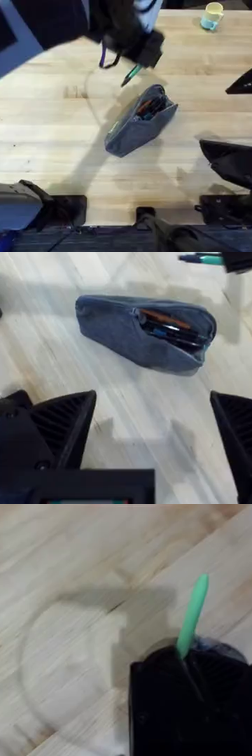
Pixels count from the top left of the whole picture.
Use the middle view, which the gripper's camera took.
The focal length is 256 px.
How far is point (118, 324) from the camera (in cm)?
39.9
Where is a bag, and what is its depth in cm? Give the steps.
Location: (133, 340)
Edges: (77, 318), (210, 344)
Size in the image = √((210 − 77)² + (344 − 318)²) = 136 px
Actual size ≈ 22.8 cm
Depth = focal length × actual size ÷ size in the image = 256 × 22.8 ÷ 136 = 42.9 cm
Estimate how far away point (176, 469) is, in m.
0.444
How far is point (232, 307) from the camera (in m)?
0.502
